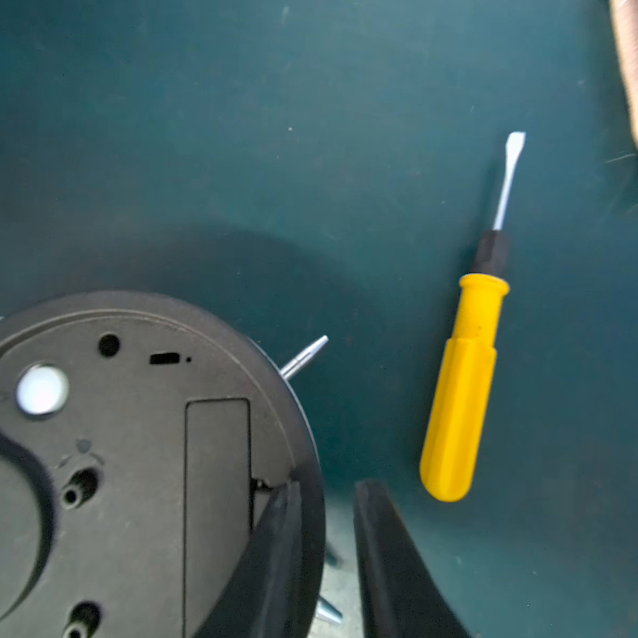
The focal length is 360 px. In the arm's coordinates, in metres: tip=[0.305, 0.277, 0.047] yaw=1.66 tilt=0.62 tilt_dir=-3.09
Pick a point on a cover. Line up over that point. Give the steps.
Cover: at (218, 500)
Going straight down, the gripper lands at: (321, 510)
Offset right in the picture ≈ -0.026 m
Offset up in the picture ≈ 0.003 m
Picture right, in the arm's axes = (cos(yaw), sin(yaw)) = (cos(1.66), sin(1.66)) = (-0.089, 0.996)
Picture up, in the arm's axes = (-sin(yaw), cos(yaw)) = (-0.996, -0.089)
Move = offset right × picture right + offset up × picture up = -0.026 × (-0.089, 0.996) + 0.003 × (-0.996, -0.089) = (-0.001, -0.026) m
New position = tip + move = (0.305, 0.277) + (-0.001, -0.026) = (0.304, 0.251) m
Length of the move = √((-0.001)² + (-0.026)²) = 0.026 m
Lined up before the move (within 0.02 m)? 0.026 ≥ 0.02, so no
